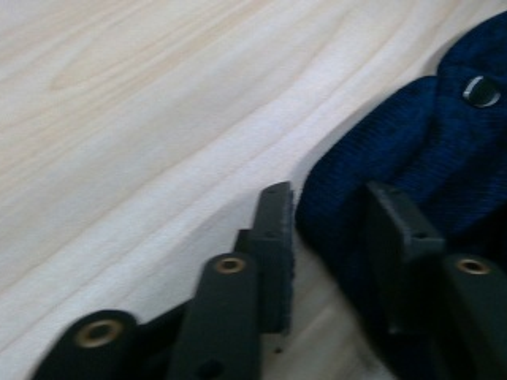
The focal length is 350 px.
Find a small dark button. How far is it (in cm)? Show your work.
Position in the image: (482, 91)
Endpoints: (463, 91), (499, 91)
Size in the image = 499 - 463 = 36 px
Real size ≈ 1.1 cm
Depth = focal length * real size / size in the image = 350 * 1.1 / 36 = 10.7 cm
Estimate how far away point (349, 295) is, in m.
0.10
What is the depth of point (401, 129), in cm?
10.3
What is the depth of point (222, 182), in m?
0.12
